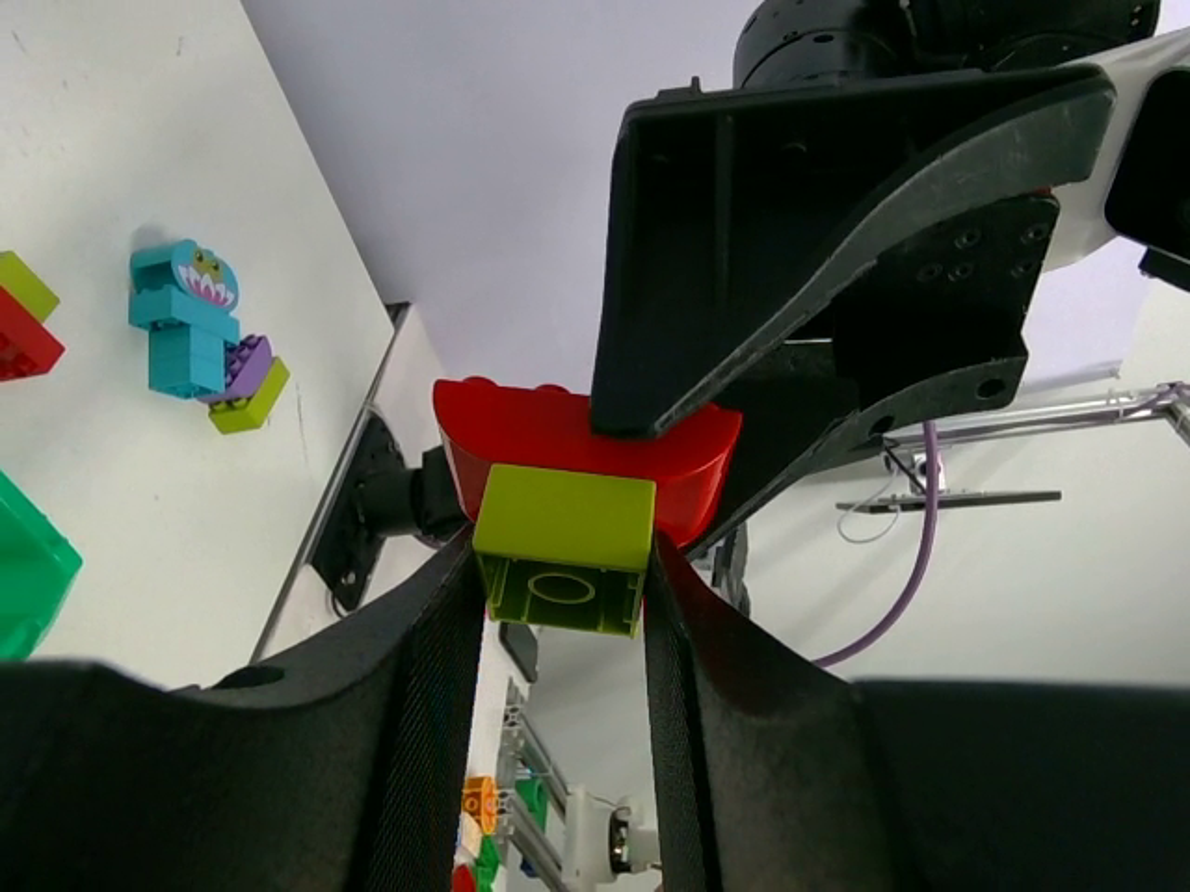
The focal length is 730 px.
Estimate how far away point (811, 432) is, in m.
0.182
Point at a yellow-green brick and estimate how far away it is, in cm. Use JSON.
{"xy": [30, 288], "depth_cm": 35.6}
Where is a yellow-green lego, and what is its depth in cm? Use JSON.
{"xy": [564, 537], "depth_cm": 12.9}
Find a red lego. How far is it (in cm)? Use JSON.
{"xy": [493, 426], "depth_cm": 14.4}
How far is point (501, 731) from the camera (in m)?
1.005
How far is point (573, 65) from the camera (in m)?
0.683
